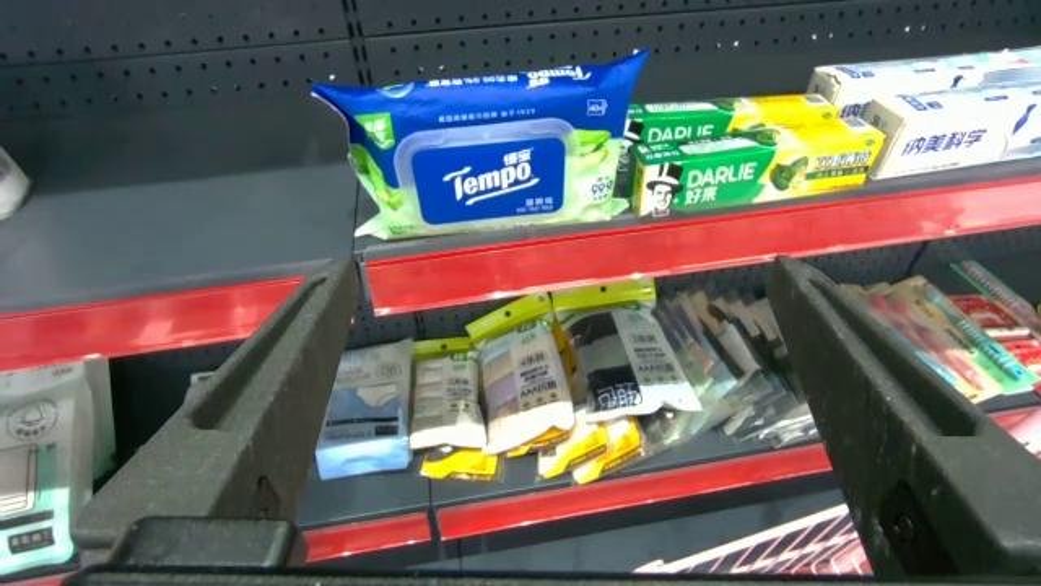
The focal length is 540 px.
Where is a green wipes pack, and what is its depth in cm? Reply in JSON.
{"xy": [485, 152], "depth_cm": 27.3}
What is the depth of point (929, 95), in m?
0.335
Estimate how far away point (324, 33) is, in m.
0.487
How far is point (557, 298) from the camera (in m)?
0.745
